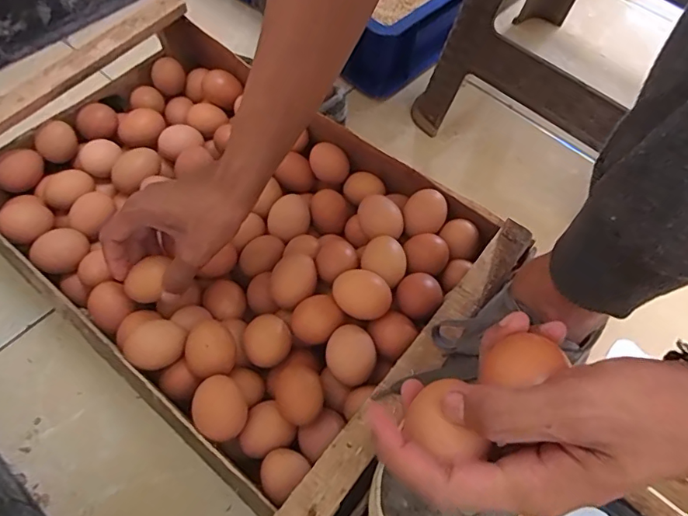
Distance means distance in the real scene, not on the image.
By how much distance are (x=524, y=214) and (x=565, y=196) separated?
6.2cm

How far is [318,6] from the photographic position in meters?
0.326

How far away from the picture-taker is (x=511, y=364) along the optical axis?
0.225 m

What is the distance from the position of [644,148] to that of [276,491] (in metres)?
0.327

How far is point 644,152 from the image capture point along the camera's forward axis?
0.210 m

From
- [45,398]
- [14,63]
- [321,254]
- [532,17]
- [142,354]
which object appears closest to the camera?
[142,354]

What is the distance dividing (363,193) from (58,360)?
15.14 inches

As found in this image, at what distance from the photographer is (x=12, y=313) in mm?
562

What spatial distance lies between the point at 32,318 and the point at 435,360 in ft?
1.518

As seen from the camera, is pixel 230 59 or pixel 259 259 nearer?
pixel 259 259

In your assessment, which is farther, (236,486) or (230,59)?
(230,59)

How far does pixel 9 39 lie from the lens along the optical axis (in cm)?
73.3

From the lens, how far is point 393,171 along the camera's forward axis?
53.2 centimetres

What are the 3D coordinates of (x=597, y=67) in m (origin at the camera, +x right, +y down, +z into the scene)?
(0.438, -0.329, 0.844)

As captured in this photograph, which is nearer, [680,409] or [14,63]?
[680,409]

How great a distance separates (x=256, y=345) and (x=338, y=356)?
72 mm

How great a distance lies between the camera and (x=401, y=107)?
2.614 feet

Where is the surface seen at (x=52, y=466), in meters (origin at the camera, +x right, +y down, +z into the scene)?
(-0.291, 0.208, 0.487)

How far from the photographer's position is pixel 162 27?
1.893ft

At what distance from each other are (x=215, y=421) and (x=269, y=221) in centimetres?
22.1

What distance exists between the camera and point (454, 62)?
643 mm

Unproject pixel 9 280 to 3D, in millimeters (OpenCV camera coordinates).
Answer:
(-400, 27, 584)

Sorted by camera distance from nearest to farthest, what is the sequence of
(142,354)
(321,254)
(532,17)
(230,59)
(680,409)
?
(680,409) < (142,354) < (321,254) < (230,59) < (532,17)
